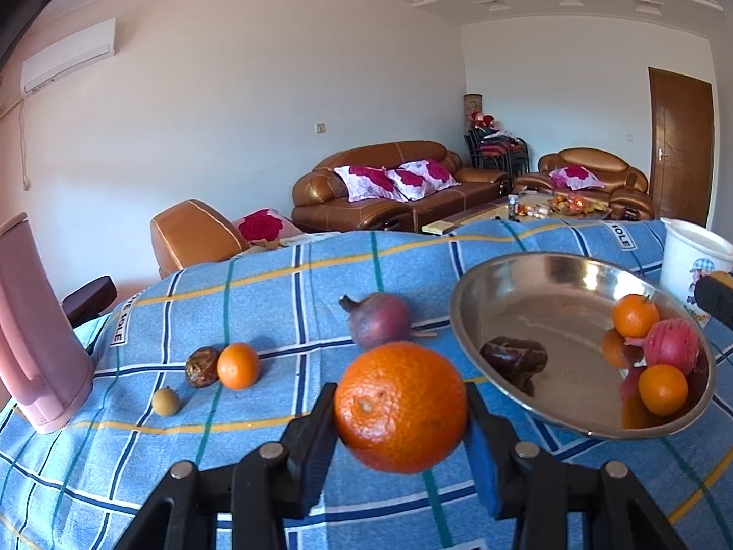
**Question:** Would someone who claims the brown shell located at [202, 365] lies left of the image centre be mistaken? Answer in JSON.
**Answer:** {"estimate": "no"}

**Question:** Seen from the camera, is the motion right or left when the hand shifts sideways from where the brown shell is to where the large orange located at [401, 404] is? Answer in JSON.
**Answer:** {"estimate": "right"}

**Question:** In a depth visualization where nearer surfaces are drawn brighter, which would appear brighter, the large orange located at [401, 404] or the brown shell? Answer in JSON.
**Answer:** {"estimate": "the large orange"}

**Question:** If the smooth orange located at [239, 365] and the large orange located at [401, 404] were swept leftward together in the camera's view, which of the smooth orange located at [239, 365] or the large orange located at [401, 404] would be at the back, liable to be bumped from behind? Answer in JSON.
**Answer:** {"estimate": "the large orange"}

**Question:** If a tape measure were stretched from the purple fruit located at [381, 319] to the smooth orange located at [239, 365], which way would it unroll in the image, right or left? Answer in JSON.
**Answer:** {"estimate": "left"}

